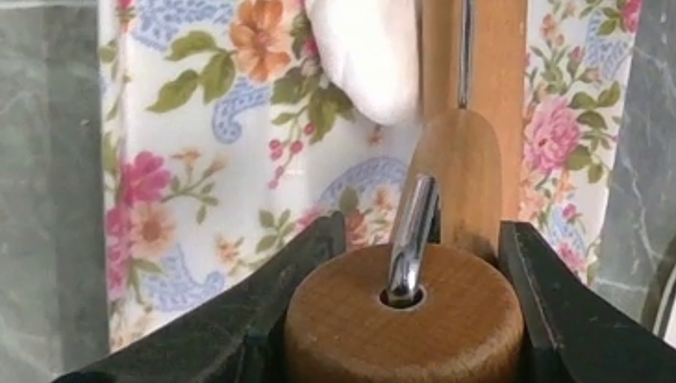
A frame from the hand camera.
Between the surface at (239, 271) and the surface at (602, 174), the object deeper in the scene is the surface at (602, 174).
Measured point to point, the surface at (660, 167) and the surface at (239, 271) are 23.0 cm apart.
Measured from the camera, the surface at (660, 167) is 38.9 cm away.
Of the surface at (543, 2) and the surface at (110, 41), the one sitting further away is the surface at (543, 2).
